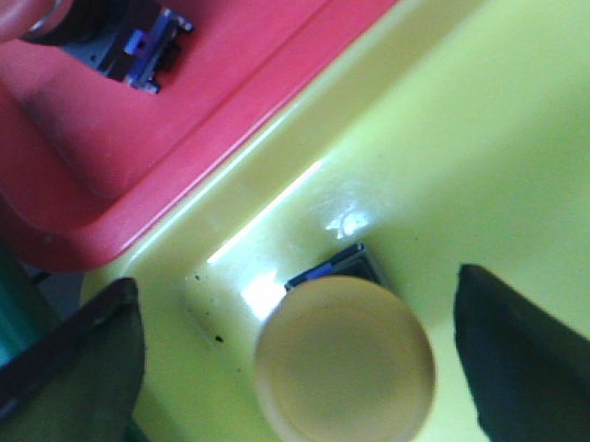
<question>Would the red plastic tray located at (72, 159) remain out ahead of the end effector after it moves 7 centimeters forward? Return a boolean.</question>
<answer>true</answer>
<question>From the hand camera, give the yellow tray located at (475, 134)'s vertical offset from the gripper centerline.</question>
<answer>1.7 centimeters up</answer>
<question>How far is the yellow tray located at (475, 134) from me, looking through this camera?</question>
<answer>about 18.3 centimeters</answer>
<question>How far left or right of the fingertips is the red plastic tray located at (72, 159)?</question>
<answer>9.0 centimeters left</answer>
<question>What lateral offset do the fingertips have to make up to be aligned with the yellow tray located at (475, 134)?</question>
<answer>5.8 centimeters right</answer>
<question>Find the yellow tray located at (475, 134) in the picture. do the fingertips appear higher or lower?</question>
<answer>lower</answer>
